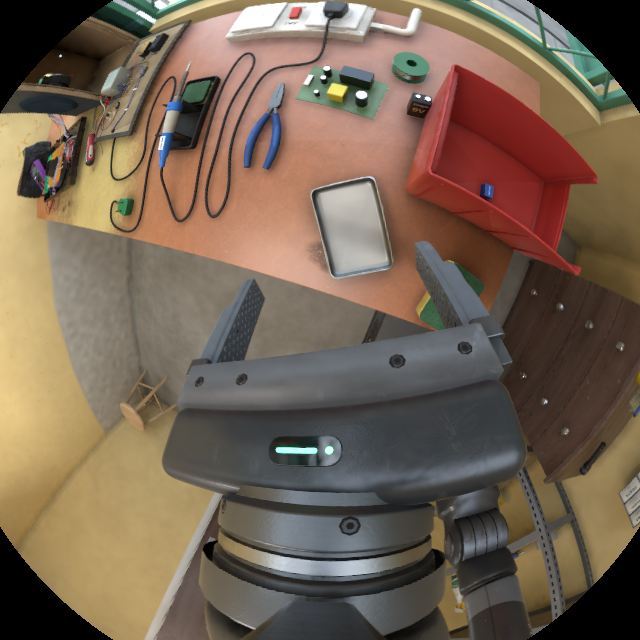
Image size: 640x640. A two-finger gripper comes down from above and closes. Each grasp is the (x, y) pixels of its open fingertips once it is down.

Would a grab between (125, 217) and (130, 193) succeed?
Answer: Yes

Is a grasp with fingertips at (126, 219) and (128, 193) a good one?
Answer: Yes

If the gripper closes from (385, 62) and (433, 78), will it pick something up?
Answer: Yes

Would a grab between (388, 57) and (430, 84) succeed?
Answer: Yes

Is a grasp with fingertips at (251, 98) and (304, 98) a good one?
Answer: No

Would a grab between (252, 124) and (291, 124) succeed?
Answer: Yes

